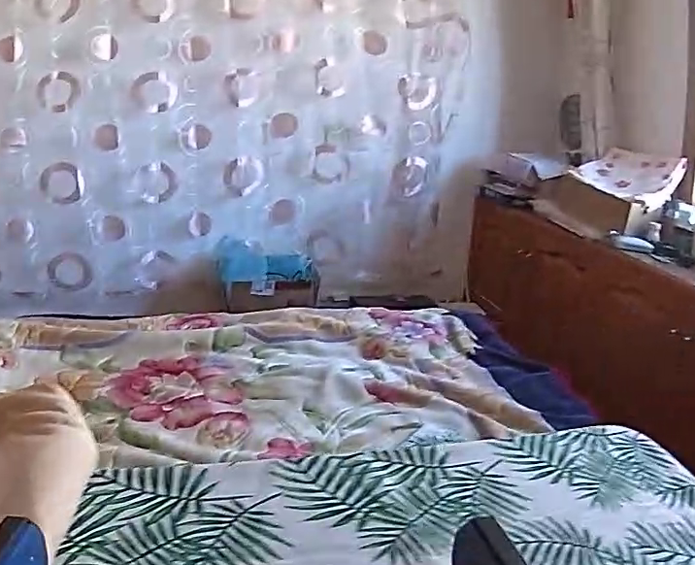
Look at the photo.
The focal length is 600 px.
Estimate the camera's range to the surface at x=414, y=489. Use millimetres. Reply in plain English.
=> From where the picture was taken, the surface at x=414, y=489 is about 435 mm away.
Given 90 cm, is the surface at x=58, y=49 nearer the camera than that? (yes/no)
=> no
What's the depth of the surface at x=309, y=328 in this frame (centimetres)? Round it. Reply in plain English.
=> The surface at x=309, y=328 appears at a camera distance of 139 cm.
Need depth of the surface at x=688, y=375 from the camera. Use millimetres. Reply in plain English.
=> The surface at x=688, y=375 sits 1413 mm from the camera.
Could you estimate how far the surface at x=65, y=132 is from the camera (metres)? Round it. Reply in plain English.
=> From where the picture was taken, the surface at x=65, y=132 is about 1.74 m away.
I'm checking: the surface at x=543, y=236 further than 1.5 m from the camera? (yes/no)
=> yes
